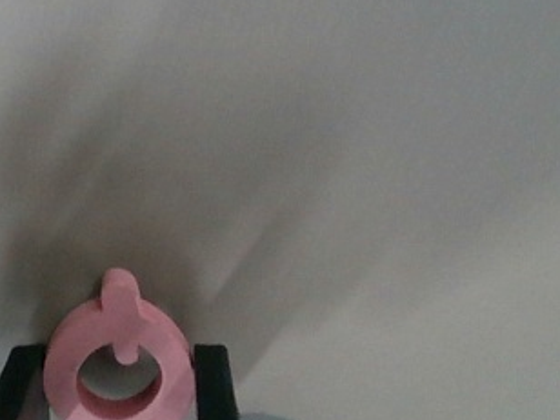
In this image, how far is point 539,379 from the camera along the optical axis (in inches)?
7.37

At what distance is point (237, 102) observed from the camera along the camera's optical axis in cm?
15.0

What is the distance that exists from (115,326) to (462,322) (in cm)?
8.3

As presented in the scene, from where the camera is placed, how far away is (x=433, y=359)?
0.589 ft

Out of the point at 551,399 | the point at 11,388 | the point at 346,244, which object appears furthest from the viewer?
the point at 551,399

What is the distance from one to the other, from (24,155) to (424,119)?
0.286 ft

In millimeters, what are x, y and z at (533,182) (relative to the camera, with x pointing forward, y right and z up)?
(170, 56, 7)

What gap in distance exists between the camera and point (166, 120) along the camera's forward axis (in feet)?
0.486

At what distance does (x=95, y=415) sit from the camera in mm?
148

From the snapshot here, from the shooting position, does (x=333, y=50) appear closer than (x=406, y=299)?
Yes

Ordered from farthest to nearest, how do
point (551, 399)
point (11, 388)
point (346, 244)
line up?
point (551, 399), point (346, 244), point (11, 388)

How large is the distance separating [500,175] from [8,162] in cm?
10.9

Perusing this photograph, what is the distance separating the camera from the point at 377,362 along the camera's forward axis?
0.581ft

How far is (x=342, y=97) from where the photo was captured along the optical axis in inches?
6.07

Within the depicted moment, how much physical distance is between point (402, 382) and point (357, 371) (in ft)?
0.038

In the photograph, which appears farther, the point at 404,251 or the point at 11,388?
the point at 404,251

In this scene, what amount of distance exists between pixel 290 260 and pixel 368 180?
0.025 meters

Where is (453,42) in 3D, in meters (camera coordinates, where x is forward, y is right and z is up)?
(0.155, 0.037, 0.036)

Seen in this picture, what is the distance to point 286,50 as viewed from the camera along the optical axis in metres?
0.148

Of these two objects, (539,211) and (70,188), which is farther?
(539,211)

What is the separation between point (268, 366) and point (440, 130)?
0.067m

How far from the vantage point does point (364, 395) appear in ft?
0.588

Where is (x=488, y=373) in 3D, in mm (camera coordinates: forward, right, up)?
(184, 49, -38)
